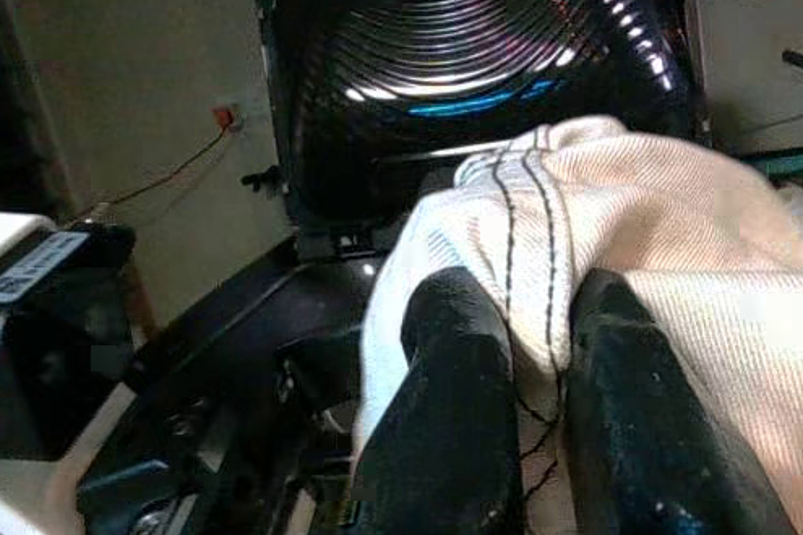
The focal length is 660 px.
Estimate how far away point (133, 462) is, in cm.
13.8
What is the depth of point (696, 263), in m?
0.110
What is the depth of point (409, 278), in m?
0.101
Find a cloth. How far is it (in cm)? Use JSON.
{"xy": [795, 349], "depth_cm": 9.0}
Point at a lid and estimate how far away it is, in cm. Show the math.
Pixel: (442, 17)
Edge pixels: (266, 67), (694, 10)
Span in the image = sqrt((694 - 266)^2 + (67 - 10)^2) = 432 px
Real span ≈ 42.1 cm
Distance from the camera = focal length * real span / span in the image = 660 * 42.1 / 432 = 64.3 cm
